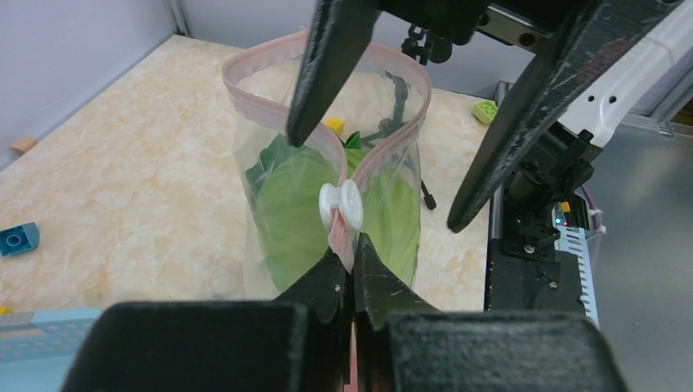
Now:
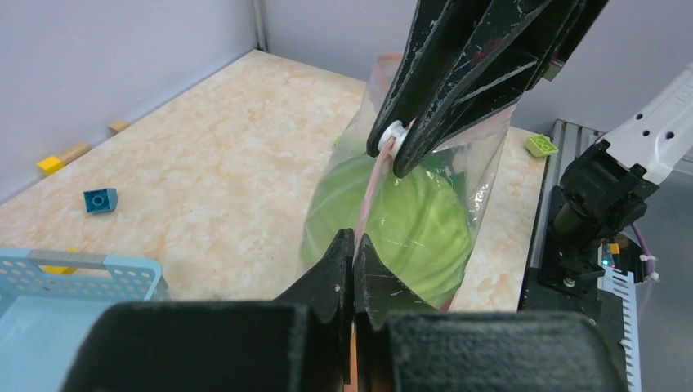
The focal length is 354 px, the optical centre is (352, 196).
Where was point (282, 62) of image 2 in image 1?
[208, 47]
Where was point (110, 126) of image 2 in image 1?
[13, 146]
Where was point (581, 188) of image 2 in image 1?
[534, 157]
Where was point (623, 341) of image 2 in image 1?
[581, 297]
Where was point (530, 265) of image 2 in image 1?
[492, 237]
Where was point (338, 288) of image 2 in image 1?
on the gripper
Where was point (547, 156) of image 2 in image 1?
[493, 120]
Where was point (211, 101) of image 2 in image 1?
[133, 102]
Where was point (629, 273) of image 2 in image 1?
[580, 230]
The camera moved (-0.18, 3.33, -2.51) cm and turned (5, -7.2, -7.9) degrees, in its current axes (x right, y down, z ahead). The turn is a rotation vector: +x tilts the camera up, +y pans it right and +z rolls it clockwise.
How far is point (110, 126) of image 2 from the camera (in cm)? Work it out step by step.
Same point in image 1: (13, 146)
Lens distortion: small
Without the rotation = (13, 146) rotated by (-5, 7.2, 7.9) degrees = (100, 142)
Disparity in y = 142 − 126 = 16 px
Pixels from centre = 142 − 196 = -54 px
Depth = (focal length × move down − pixels from centre × move ahead) ÷ disparity = (354 × 3.33 − (-54) × (-2.51)) ÷ 16 = (1178.82 − 135.54) ÷ 16 = 1043.28 ÷ 16 = 65.2 cm
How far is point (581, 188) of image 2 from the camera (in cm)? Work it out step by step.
Same point in image 1: (534, 157)
Lens distortion: small
Without the rotation = (534, 157) rotated by (-5, 7.2, 7.9) degrees = (596, 217)
Disparity in y = 217 − 188 = 29 px
Pixels from centre = 217 − 196 = 21 px
Depth = (focal length × move down − pixels from centre × move ahead) ÷ disparity = (354 × 3.33 − 21 × (-2.51)) ÷ 29 = (1178.82 − (-52.71)) ÷ 29 = 1231.53 ÷ 29 = 42.5 cm
